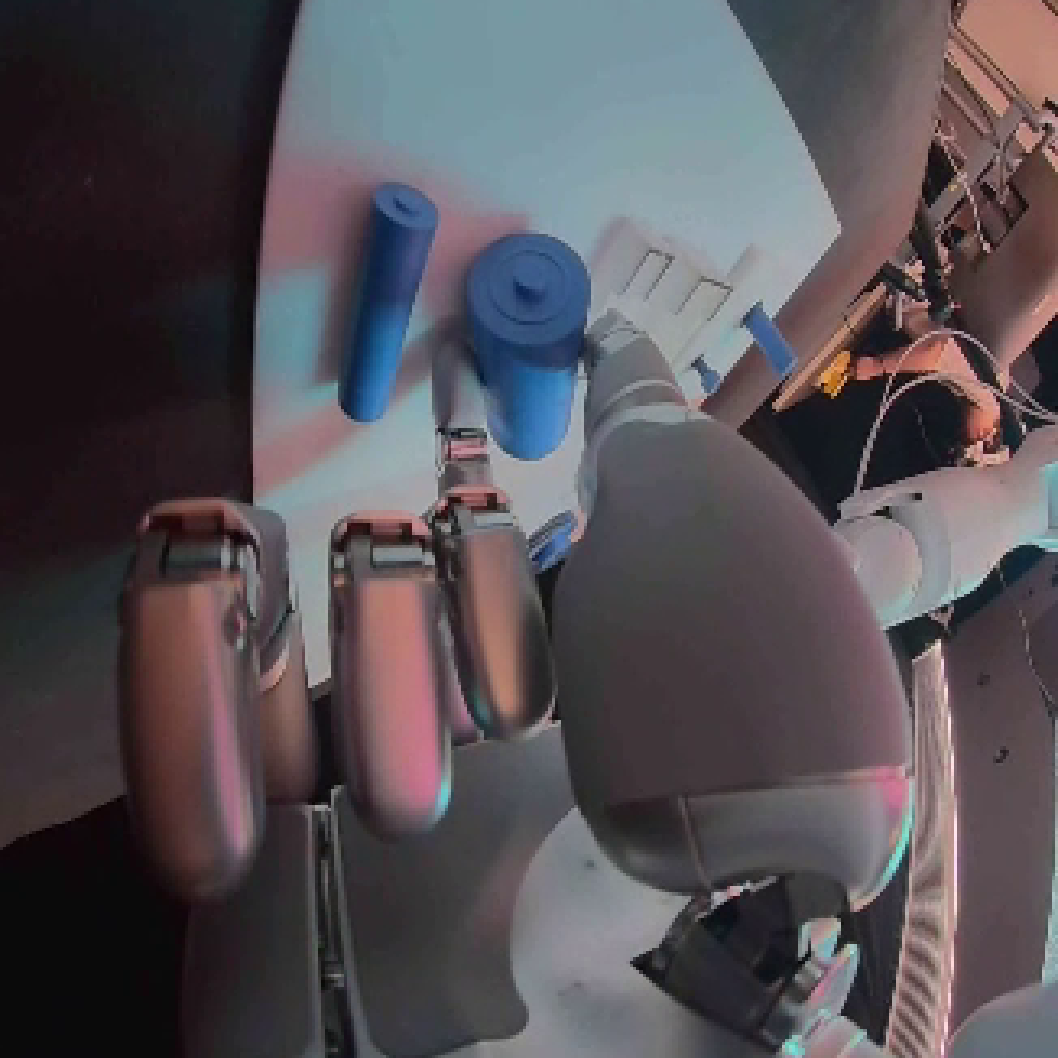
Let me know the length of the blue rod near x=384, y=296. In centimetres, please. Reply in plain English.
Measured end to end, the blue rod near x=384, y=296 is approximately 4.9 cm.
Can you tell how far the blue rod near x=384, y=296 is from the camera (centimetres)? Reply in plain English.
From the lens, the blue rod near x=384, y=296 is about 8.5 cm away.
